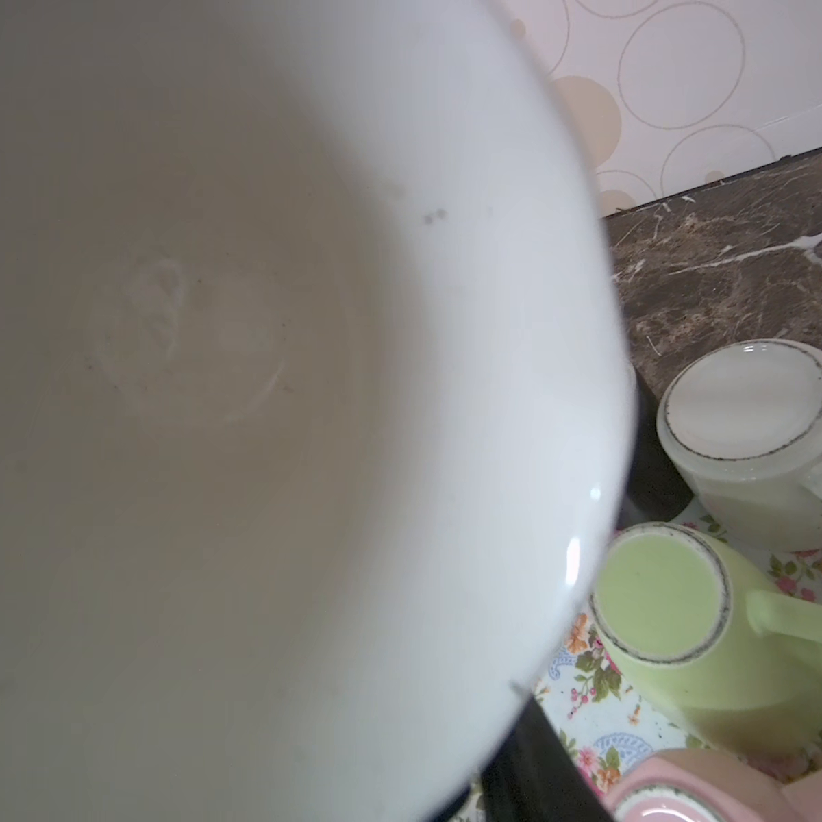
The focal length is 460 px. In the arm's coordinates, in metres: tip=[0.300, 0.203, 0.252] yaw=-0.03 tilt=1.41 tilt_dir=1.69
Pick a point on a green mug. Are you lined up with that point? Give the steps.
Green mug: at (668, 625)
Where the gripper would land if it went straight down: (657, 801)
Offset right in the picture ≈ 0.024 m
Offset up in the picture ≈ 0.051 m
Picture right, in the arm's axes = (cos(yaw), sin(yaw)) = (cos(-0.03), sin(-0.03)) = (1.000, -0.030)
Picture up, in the arm's axes = (-sin(yaw), cos(yaw)) = (0.030, 1.000)
Move = offset right * picture right + offset up * picture up = 0.024 * (1.000, -0.030) + 0.051 * (0.030, 1.000) = (0.026, 0.050) m
Goal = tip + move = (0.300, 0.203) + (0.026, 0.050) = (0.326, 0.253) m
Distance to move = sqrt(0.026^2 + 0.050^2) = 0.056 m
Lined up (within 0.02 m)? 0.056 >= 0.02, so no
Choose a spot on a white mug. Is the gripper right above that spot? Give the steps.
White mug: at (768, 457)
Where the gripper would land if it went straight down: (657, 801)
Offset right in the picture ≈ 0.090 m
Offset up in the picture ≈ 0.111 m
Picture right, in the arm's axes = (cos(yaw), sin(yaw)) = (cos(-0.03), sin(-0.03)) = (1.000, -0.030)
Picture up, in the arm's axes = (-sin(yaw), cos(yaw)) = (0.030, 1.000)
Move = offset right * picture right + offset up * picture up = 0.090 * (1.000, -0.030) + 0.111 * (0.030, 1.000) = (0.093, 0.108) m
Goal = tip + move = (0.300, 0.203) + (0.093, 0.108) = (0.393, 0.311) m
Distance to move = sqrt(0.093^2 + 0.108^2) = 0.143 m
Lined up (within 0.02 m)? 0.143 >= 0.02, so no
